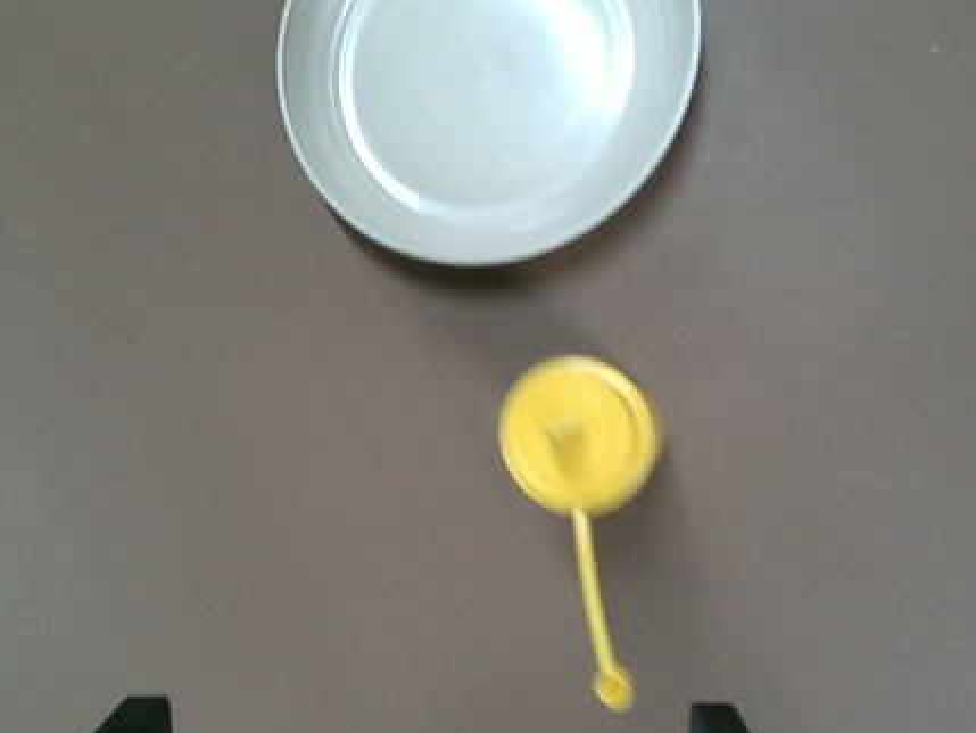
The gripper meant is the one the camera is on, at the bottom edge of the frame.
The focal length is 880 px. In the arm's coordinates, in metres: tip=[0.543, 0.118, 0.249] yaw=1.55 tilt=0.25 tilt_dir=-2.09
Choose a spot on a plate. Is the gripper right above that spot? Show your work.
Plate: at (488, 33)
Where the gripper would land: (589, 531)
Offset right in the image ≈ -0.045 m
Offset up in the image ≈ 0.235 m
Image right, in the arm's axes = (cos(yaw), sin(yaw)) = (cos(1.55), sin(1.55)) = (0.021, 1.000)
Image up, in the arm's axes = (-sin(yaw), cos(yaw)) = (-1.000, 0.021)
Move = offset right · image right + offset up · image up = -0.045 · (0.021, 1.000) + 0.235 · (-1.000, 0.021) = (-0.236, -0.040) m
Target = tip + move = (0.543, 0.118) + (-0.236, -0.040) = (0.307, 0.078) m
Distance to move = √((-0.236)² + (-0.040)²) = 0.239 m
Lined up (within 0.02 m)? 0.239 ≥ 0.02, so no
